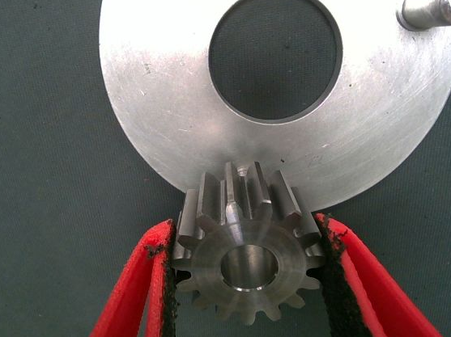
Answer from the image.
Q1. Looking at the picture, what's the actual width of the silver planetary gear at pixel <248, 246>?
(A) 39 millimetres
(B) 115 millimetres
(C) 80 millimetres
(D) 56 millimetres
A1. A

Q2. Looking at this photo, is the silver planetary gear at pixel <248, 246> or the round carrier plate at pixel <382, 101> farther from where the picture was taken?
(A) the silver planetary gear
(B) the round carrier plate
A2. B

